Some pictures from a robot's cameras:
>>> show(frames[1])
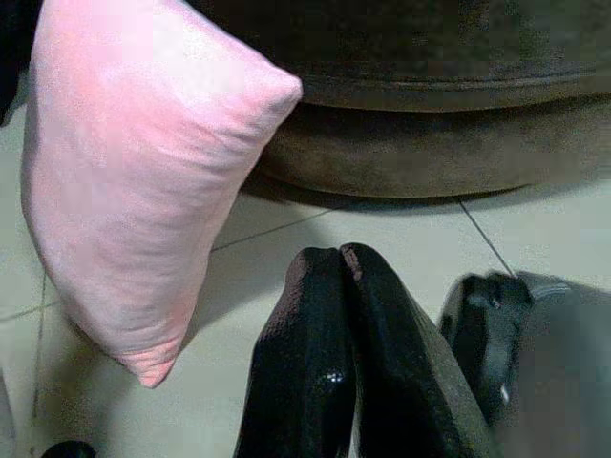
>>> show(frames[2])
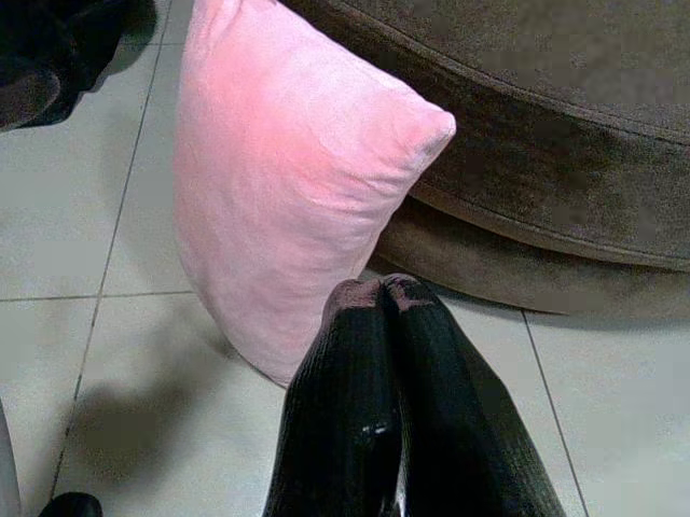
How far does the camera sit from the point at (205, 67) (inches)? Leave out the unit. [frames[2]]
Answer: 13
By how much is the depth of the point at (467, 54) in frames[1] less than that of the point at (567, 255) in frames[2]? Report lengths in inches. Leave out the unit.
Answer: 5
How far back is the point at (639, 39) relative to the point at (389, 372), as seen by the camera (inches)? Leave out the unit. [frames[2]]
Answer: 8
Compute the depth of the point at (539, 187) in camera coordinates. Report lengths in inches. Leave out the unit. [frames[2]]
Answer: 14
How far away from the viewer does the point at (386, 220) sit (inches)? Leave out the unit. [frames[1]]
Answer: 21
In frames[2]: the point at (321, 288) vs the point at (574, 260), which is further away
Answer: point at (574, 260)
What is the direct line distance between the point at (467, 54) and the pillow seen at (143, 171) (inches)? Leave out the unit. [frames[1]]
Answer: 10
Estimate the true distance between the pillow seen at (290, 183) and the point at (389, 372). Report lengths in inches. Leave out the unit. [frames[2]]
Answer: 9
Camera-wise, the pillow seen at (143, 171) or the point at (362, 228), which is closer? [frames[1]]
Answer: pillow seen at (143, 171)
